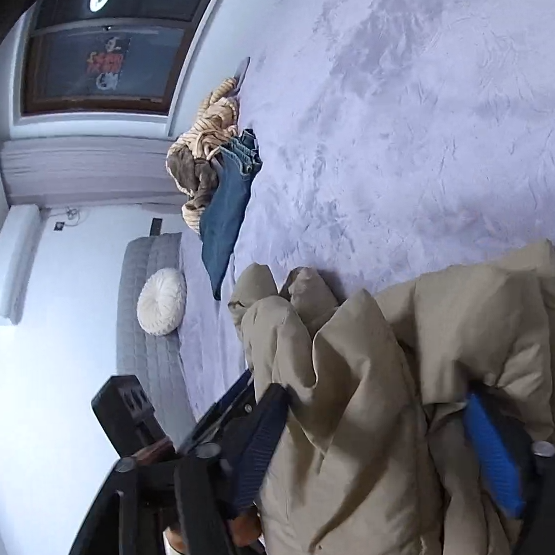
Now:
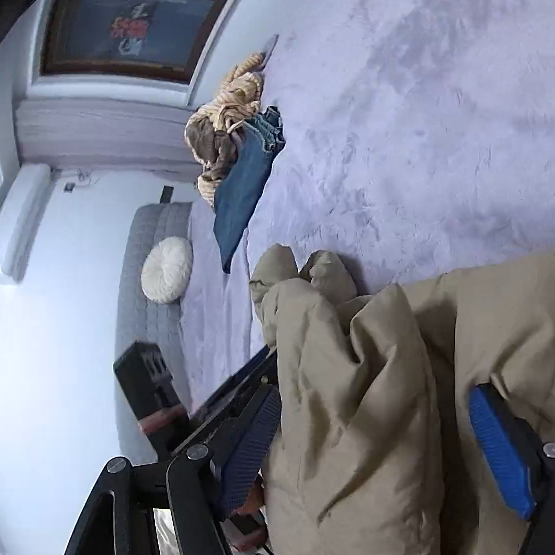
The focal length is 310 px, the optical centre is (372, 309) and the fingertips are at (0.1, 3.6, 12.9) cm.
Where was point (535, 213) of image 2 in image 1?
[506, 199]
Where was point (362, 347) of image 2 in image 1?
[320, 364]
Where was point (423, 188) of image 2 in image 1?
[392, 191]
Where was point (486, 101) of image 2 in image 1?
[446, 92]
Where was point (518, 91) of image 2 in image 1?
[476, 76]
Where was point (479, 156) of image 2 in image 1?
[444, 150]
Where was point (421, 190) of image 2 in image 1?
[390, 193]
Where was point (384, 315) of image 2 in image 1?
[352, 326]
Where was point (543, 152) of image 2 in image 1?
[508, 135]
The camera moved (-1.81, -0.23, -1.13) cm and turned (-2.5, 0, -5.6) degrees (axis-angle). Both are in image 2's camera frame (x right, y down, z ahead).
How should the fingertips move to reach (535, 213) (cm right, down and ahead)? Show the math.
Same point in image 1: (506, 199)
Lens distortion: too large to triangulate
Estimated depth ≈ 16.7 cm
Right of the camera ≈ 10.2 cm
Down from the camera ≈ -6.0 cm
From the fingertips = (right, down, depth) - fingertips = (10.2, -6.0, 16.7) - (0.1, 3.6, 12.9) = (10.1, -9.6, 3.8) cm
Would closing now pinch that exact spot? no
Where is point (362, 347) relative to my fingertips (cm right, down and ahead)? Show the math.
Same point in image 1: (320, 364)
Lens distortion: small
With the camera's turn undone = (320, 364) rotated by (2.5, 0, 5.6) degrees = (316, 345)
Parallax in x = 316 - 362 = -46 px
Pixels from centre = 316 - 372 = -56 px
Depth = (focal length · move right - pixels from centre · move ahead) / parallax = (310 · (-1.81) - (-56) · (-1.13)) / (-46) = (-561.1 - 63.28) / (-46) = -624.38 / (-46) = 13.6 cm
Right of the camera = (x - centre x) · depth / focal length = (362 - 372) · 13.6 / 310 = -0.4 cm
Down from the camera = (y - centre y) · depth / focal length = (347 - 309) · 13.6 / 310 = 1.7 cm
From the fingertips = (right, down, depth) - fingertips = (-0.4, 1.7, 13.6) - (0.1, 3.6, 12.9) = (-0.5, -1.9, 0.7) cm
Would closing now pinch that exact spot? maybe
